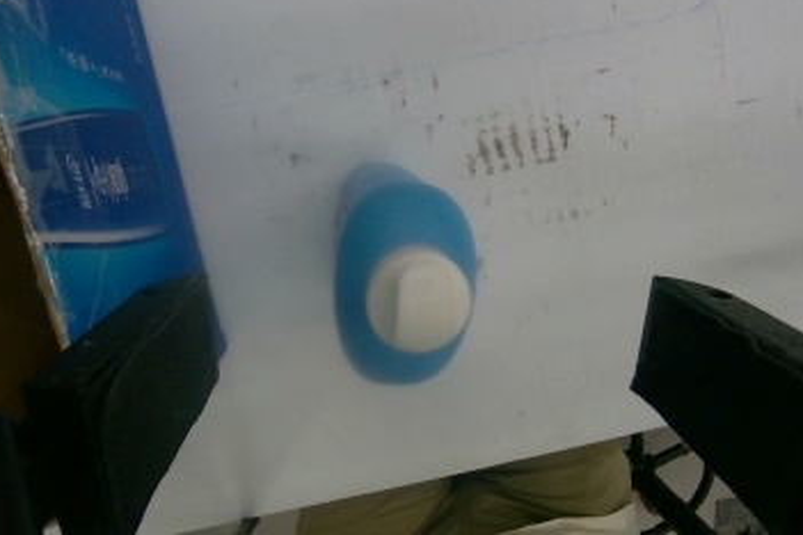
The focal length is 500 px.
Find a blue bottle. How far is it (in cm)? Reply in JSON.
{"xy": [406, 254], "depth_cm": 15.3}
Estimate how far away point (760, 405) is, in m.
0.069
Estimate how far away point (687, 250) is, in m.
0.360
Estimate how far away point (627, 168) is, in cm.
34.4
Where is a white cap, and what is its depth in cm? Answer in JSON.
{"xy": [417, 296], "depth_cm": 14.6}
